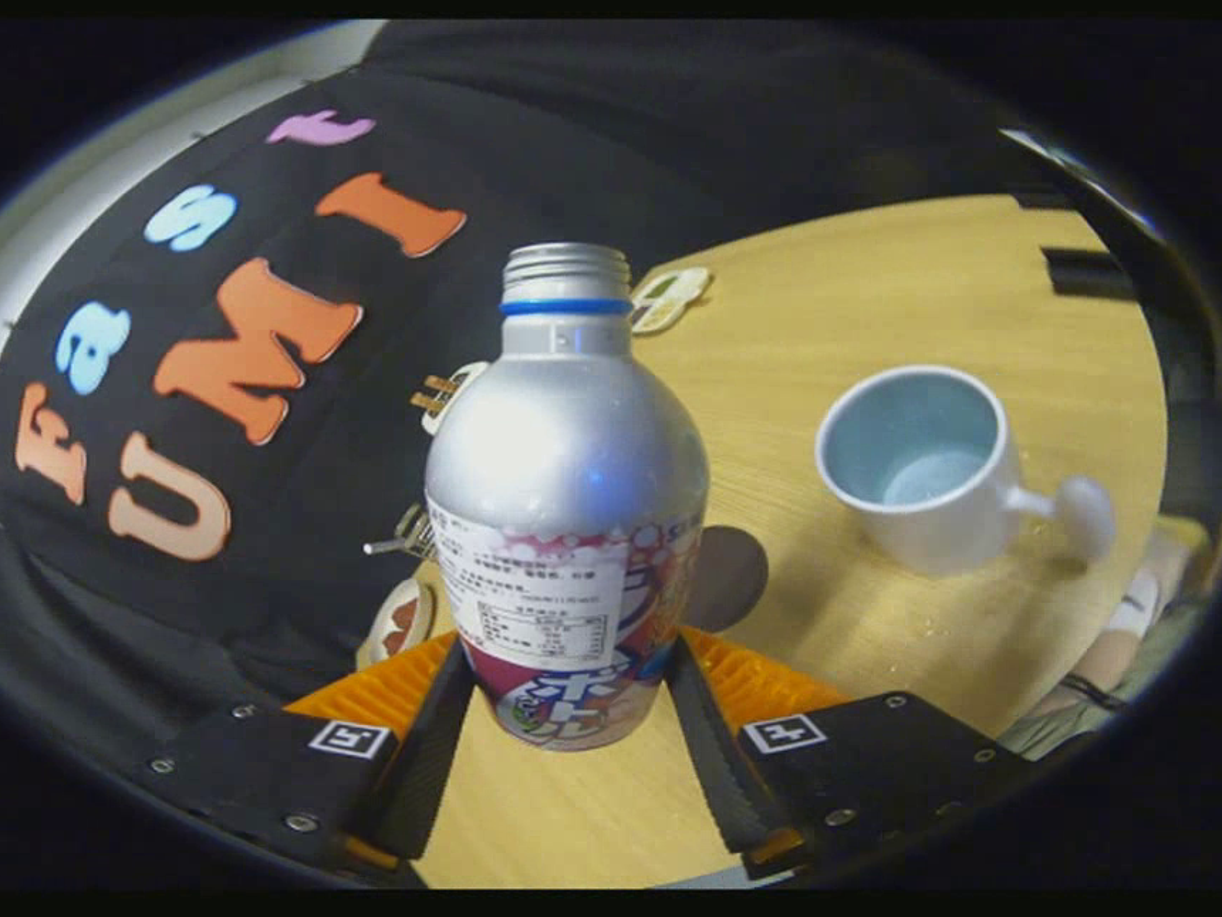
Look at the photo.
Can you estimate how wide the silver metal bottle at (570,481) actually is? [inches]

Roughly 2.3 in.

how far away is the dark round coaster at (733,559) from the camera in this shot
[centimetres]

Depth: 24.7 cm.

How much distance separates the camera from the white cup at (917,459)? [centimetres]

Around 16.2 cm.

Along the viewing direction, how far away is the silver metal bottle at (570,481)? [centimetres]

Maybe 8.1 cm.

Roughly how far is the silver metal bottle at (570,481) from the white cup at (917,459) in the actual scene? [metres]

roughly 0.180 m

